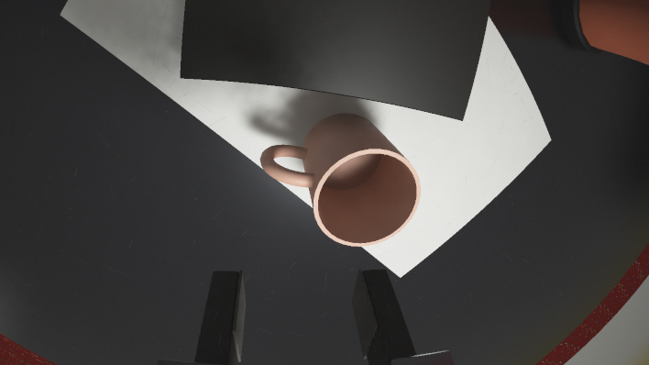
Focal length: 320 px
Q1. Relative move from jaws to the box seen at (342, 38)? In centimetres, please.
A1. Roughly 3.3 cm right, 9.7 cm up and 11.8 cm forward.

Q2. hey which is nearer the gripper tips, the spot at pixel (474, 88) or the mug seen at (357, 186)?
A2. It's the mug seen at (357, 186).

Q3. quick one: wrist camera frame, up or down for the fingers to point at the spot at pixel (57, 304)
A3. Down, in the image.

Q4. gripper has to go left to reach the spot at pixel (57, 304)?
A4. Yes

